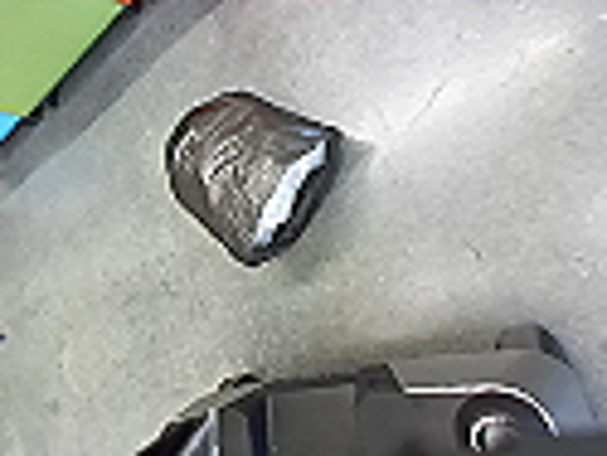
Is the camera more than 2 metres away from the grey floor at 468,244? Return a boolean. false
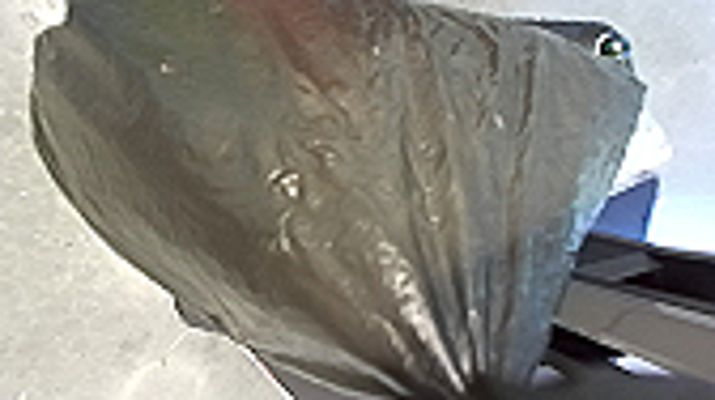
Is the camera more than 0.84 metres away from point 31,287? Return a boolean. false
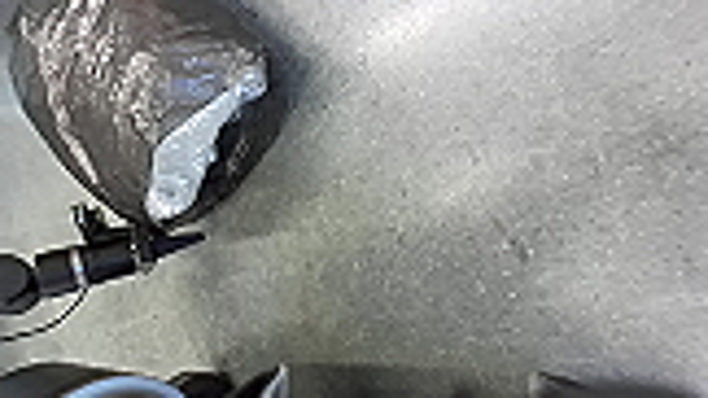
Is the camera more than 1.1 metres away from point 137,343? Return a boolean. false
